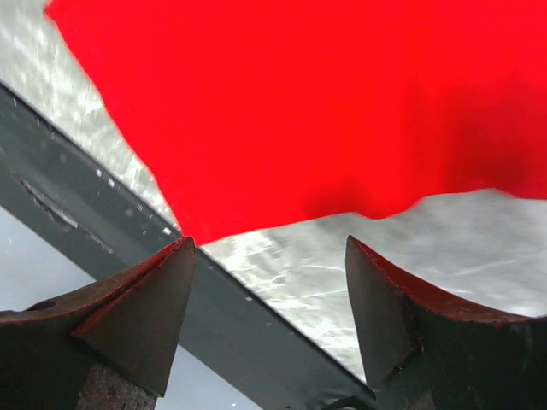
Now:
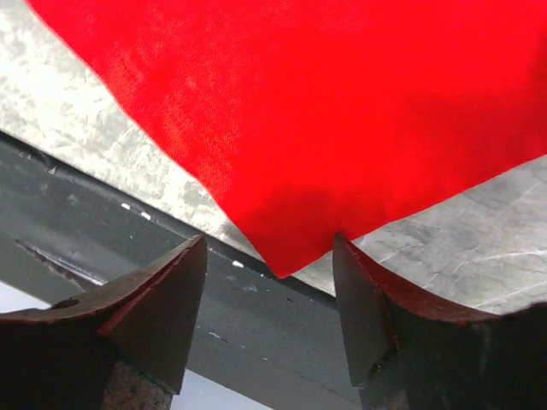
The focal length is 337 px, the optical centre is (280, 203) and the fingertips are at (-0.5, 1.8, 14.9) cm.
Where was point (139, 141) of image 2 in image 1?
[116, 135]
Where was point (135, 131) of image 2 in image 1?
[115, 128]
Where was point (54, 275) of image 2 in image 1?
[35, 205]
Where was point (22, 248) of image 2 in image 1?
[16, 180]
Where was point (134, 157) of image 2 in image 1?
[111, 144]
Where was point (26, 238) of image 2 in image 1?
[21, 174]
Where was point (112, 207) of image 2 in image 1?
[89, 171]
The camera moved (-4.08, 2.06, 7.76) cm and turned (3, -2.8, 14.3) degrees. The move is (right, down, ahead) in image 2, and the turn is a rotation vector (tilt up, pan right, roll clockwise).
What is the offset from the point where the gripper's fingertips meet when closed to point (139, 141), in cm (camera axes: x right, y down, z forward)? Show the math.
Match in image 1: (116, 135)
Lens distortion: small
Without the rotation = (116, 135) rotated by (-3, 2.8, -14.3) degrees = (128, 194)
Shift in y = 194 - 141 = 53 px
Pixels from centre = 194 - 203 = -9 px
Depth = (focal length · move down - pixels from centre · move ahead) / shift = (337 · 2.06 - (-9) · 7.76) / 53 = (694.22 - (-69.84)) / 53 = 764.06 / 53 = 14.4 cm
Right of the camera = (x - centre x) · depth / focal length = (139 - 280) · 14.4 / 337 = -6.0 cm
Down from the camera = (y - centre y) · depth / focal length = (141 - 203) · 14.4 / 337 = -2.6 cm
Offset = (right, down, depth) - fingertips = (-6.0, -2.6, 14.4) - (-0.5, 1.8, 14.9) = (-5.5, -4.4, -0.5) cm
If I closed now, would that point be between the fingertips? no
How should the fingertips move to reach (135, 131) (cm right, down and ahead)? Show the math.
Match in image 1: (115, 128)
Lens distortion: small
Without the rotation = (115, 128) rotated by (-3, 2.8, -14.3) degrees = (125, 187)
Shift in y = 187 - 131 = 56 px
Pixels from centre = 187 - 203 = -16 px
Depth = (focal length · move down - pixels from centre · move ahead) / shift = (337 · 2.06 - (-16) · 7.76) / 56 = (694.22 - (-124.16)) / 56 = 818.38 / 56 = 14.6 cm
Right of the camera = (x - centre x) · depth / focal length = (135 - 280) · 14.6 / 337 = -6.3 cm
Down from the camera = (y - centre y) · depth / focal length = (131 - 203) · 14.6 / 337 = -3.1 cm
Offset = (right, down, depth) - fingertips = (-6.3, -3.1, 14.6) - (-0.5, 1.8, 14.9) = (-5.8, -4.9, -0.3) cm
If I closed now, would that point be between the fingertips? no
